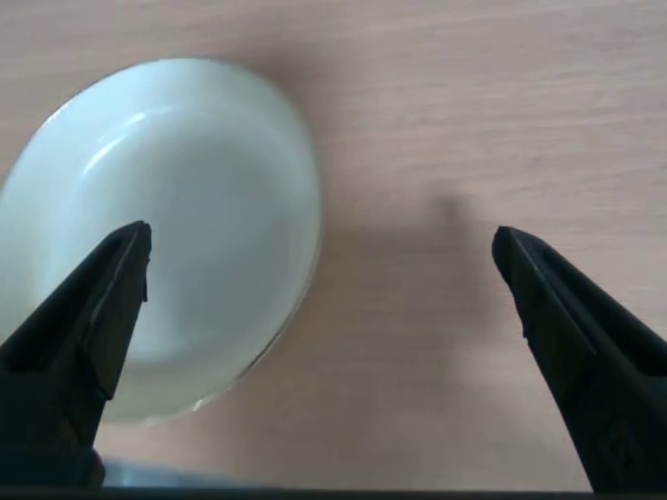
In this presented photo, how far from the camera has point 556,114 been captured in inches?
6.68

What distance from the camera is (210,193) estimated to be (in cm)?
18.5

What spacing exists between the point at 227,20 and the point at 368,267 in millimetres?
142

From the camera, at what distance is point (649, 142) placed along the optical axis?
16.2cm

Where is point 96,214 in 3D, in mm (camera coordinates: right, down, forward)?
(-104, -16, 190)

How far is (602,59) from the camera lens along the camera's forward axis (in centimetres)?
17.2

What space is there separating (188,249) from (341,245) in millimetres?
64

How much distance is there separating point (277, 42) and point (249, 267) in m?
0.105

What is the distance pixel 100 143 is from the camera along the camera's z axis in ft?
0.626

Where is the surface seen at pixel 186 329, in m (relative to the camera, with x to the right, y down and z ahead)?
(-0.059, 0.032, 0.176)

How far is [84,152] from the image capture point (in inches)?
7.45

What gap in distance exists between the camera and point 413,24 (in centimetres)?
19.1

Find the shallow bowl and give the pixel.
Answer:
(156, 238)

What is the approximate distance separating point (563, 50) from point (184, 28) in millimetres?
169

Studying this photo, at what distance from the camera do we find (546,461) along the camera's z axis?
142mm
